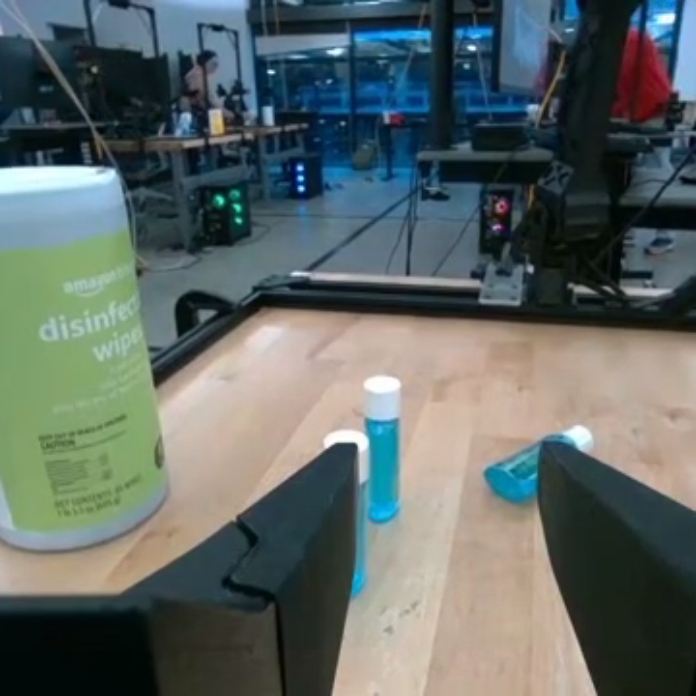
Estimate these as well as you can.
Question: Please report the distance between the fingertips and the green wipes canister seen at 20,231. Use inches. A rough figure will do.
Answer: 11

